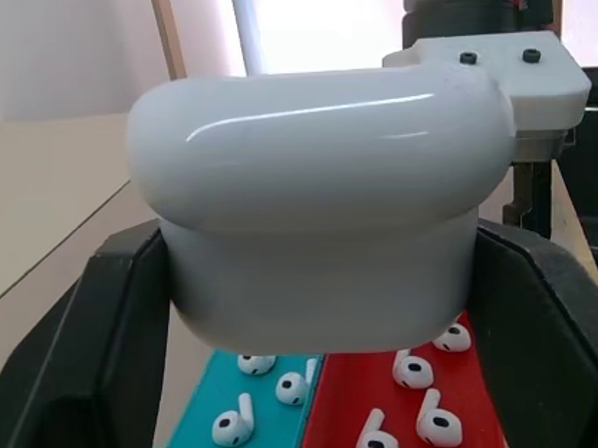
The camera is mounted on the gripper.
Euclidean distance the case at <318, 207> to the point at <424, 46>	165 millimeters
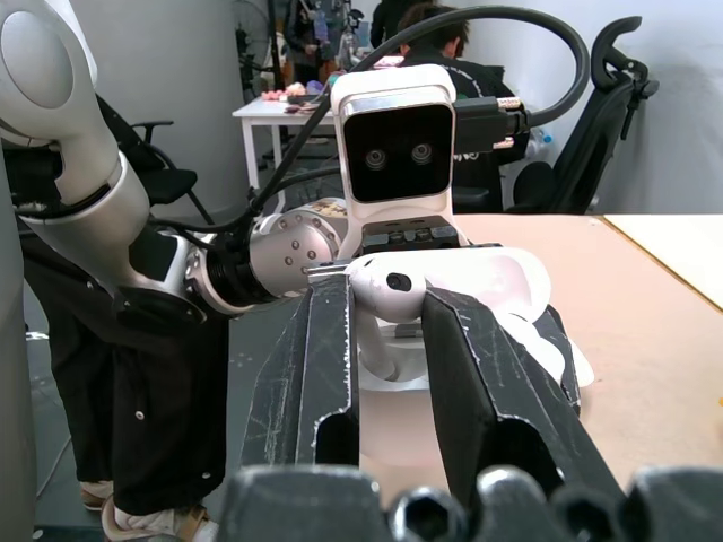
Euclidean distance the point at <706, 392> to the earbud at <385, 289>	386 millimeters
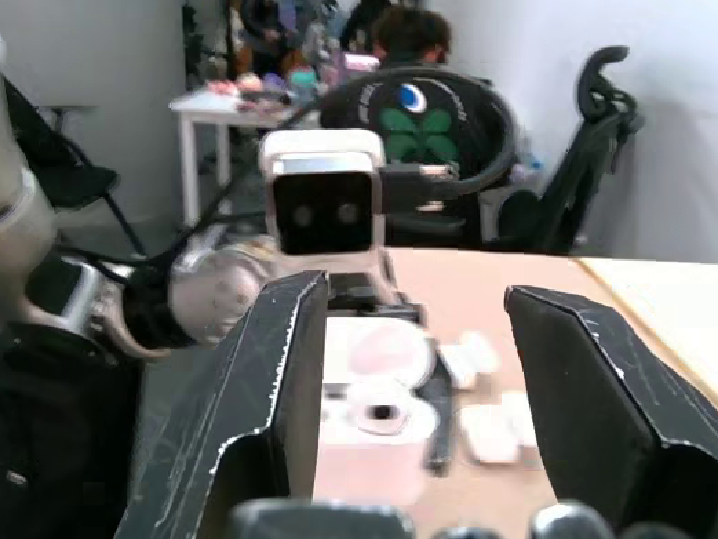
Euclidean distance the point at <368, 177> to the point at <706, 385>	460 millimeters
